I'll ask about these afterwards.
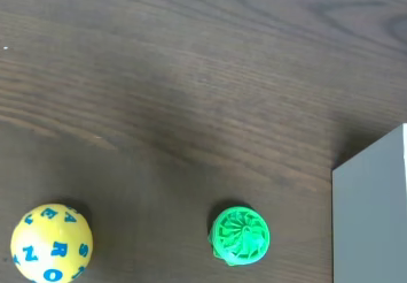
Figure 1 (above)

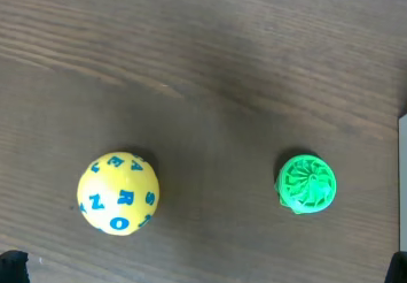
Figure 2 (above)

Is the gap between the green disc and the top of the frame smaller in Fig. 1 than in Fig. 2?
No.
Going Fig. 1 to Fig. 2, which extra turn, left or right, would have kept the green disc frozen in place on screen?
Right.
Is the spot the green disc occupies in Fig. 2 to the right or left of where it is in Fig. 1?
Right.
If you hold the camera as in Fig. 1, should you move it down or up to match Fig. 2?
Down.
